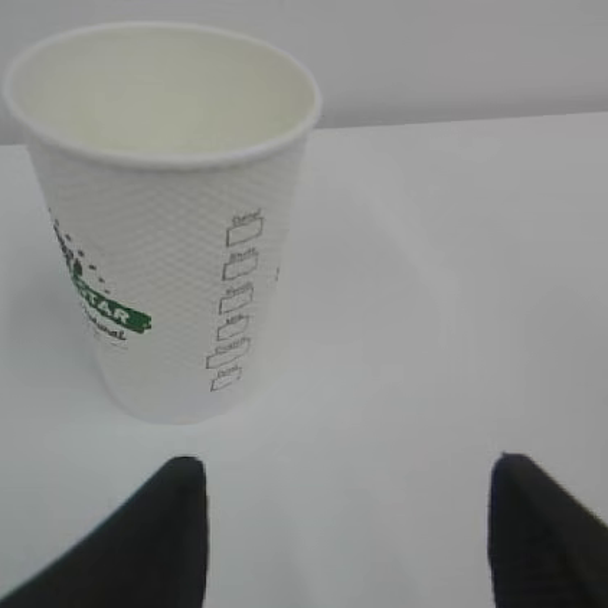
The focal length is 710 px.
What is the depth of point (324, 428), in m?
0.259
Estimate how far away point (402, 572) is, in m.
0.219
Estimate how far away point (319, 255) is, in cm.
33.7
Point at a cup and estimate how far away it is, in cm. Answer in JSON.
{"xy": [163, 216], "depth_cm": 18.0}
